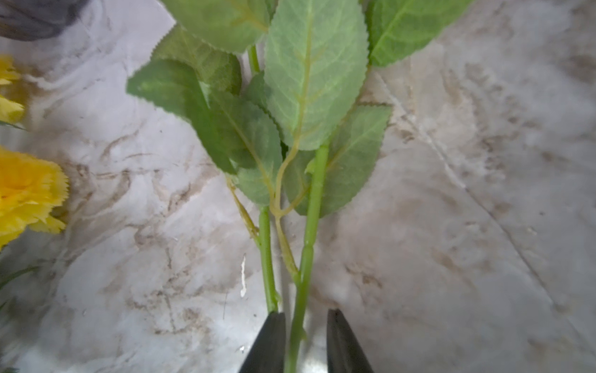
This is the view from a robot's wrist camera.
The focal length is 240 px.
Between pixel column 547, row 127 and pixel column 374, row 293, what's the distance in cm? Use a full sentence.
Pixel column 547, row 127 and pixel column 374, row 293 are 8.7 centimeters apart.
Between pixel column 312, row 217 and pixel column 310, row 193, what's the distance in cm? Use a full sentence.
Pixel column 312, row 217 and pixel column 310, row 193 are 0.9 centimeters apart.
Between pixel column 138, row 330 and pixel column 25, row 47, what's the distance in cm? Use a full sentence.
Pixel column 138, row 330 and pixel column 25, row 47 are 20.4 centimeters apart.
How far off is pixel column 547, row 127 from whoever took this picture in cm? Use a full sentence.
In this image, the depth of pixel column 547, row 127 is roughly 8.4 centimeters.
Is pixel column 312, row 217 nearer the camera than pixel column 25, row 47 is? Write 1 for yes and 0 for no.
1
